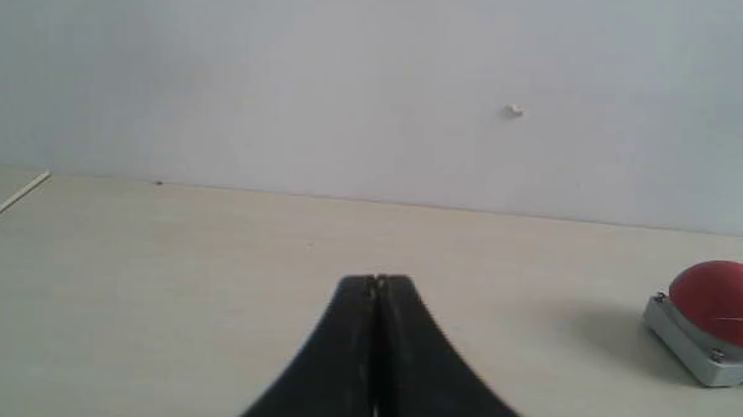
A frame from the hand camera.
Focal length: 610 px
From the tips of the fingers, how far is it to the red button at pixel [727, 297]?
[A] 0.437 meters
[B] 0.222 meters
A
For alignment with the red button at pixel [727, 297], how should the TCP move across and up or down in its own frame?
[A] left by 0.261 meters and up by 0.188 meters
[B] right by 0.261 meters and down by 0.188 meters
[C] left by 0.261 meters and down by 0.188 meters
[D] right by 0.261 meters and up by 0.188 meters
B
